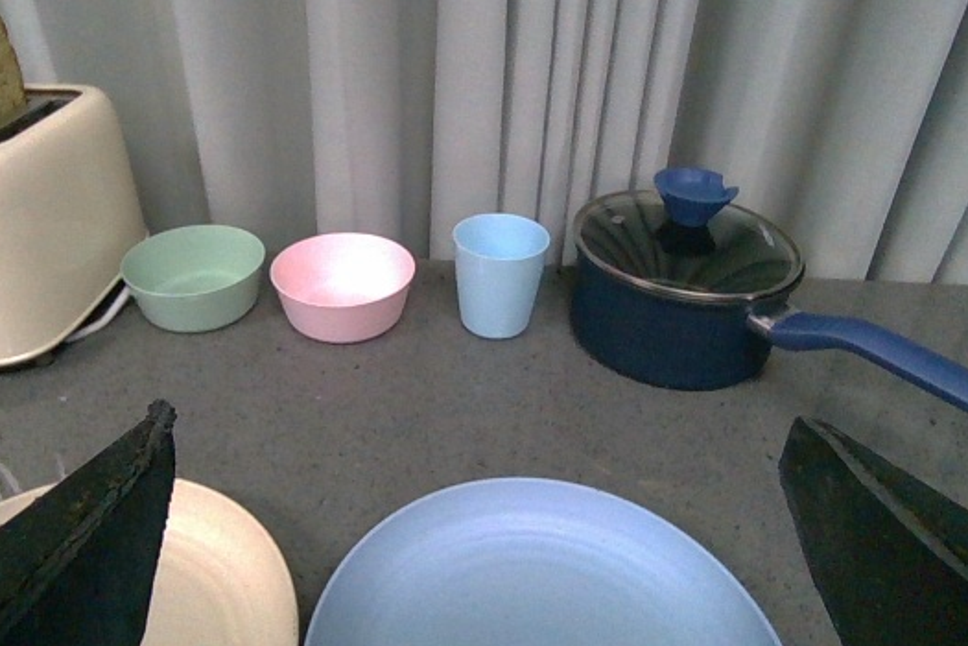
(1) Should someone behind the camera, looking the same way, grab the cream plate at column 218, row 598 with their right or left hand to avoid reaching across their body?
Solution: Left.
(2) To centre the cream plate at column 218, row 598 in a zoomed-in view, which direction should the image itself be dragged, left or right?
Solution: Right.
